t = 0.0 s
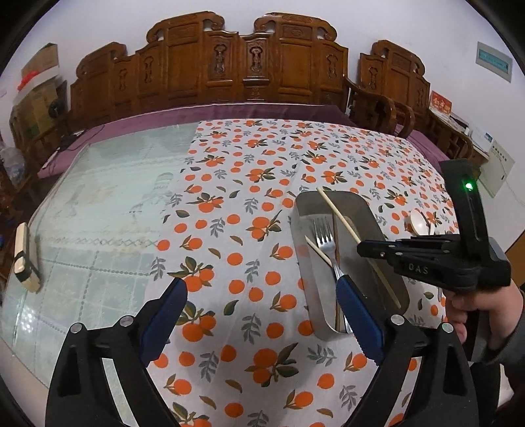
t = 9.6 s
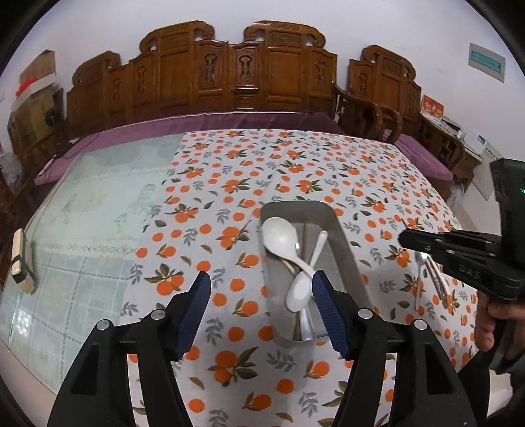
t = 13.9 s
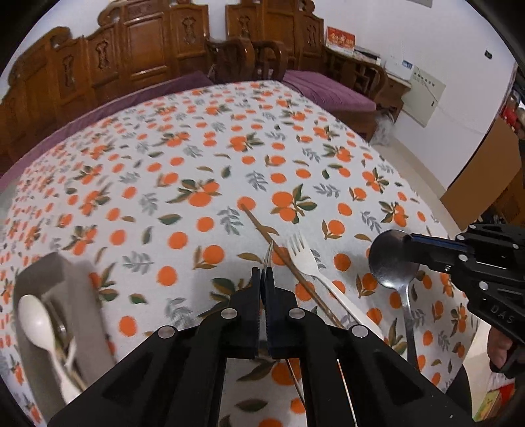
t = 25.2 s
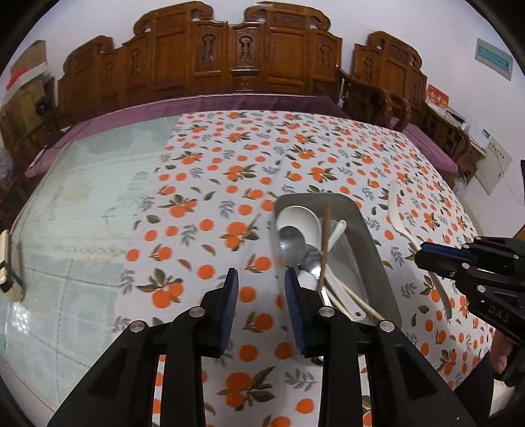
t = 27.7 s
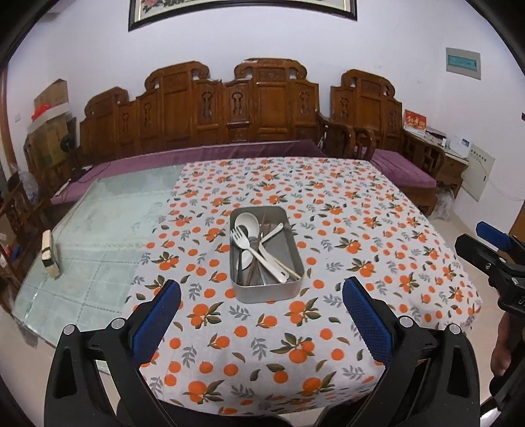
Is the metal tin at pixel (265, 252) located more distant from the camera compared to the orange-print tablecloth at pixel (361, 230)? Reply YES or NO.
NO.
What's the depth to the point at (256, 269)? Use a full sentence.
Looking through the camera, the point at (256, 269) is about 385 mm away.
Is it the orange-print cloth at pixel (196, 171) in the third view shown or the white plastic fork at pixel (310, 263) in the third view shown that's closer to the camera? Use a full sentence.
Weighing the orange-print cloth at pixel (196, 171) in the third view shown against the white plastic fork at pixel (310, 263) in the third view shown for camera distance, the nearer is the white plastic fork.
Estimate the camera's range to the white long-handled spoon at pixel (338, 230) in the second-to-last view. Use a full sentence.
Looking through the camera, the white long-handled spoon at pixel (338, 230) in the second-to-last view is about 284 mm away.
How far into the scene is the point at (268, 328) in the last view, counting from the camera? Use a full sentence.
Relative to the camera, the point at (268, 328) in the last view sits at a depth of 294 mm.
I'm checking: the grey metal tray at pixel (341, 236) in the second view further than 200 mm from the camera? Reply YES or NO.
YES.
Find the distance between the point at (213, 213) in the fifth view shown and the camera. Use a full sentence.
The point at (213, 213) in the fifth view shown has a depth from the camera of 530 mm.
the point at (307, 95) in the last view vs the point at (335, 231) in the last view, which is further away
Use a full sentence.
Of the point at (307, 95) in the last view and the point at (335, 231) in the last view, the camera is farther from the point at (307, 95) in the last view.
